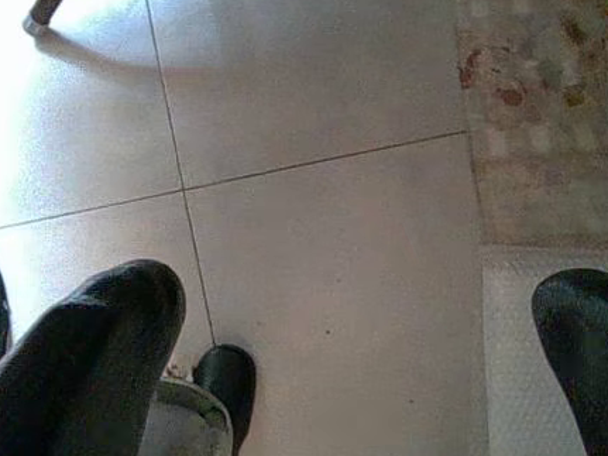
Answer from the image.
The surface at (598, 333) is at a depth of 3.3 inches.
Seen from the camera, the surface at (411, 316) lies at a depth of 25.4 inches.
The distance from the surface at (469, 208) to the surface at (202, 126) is 12.6 inches.
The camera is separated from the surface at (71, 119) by 25.2 inches.
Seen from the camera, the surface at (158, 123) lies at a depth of 25.3 inches.
